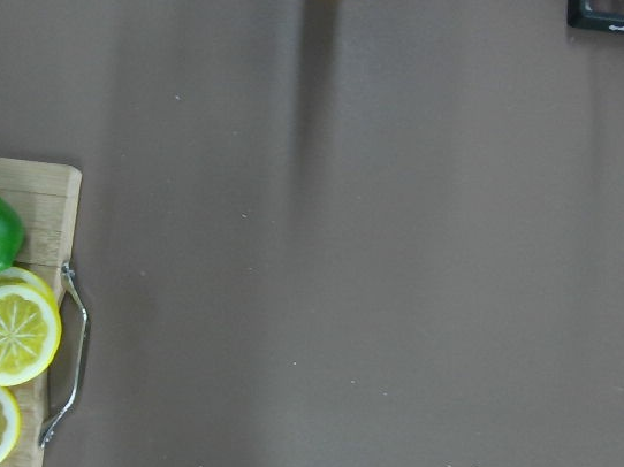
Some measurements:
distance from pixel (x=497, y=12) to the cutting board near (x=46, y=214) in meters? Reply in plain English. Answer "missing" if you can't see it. Roughly 0.329 metres in a straight line.
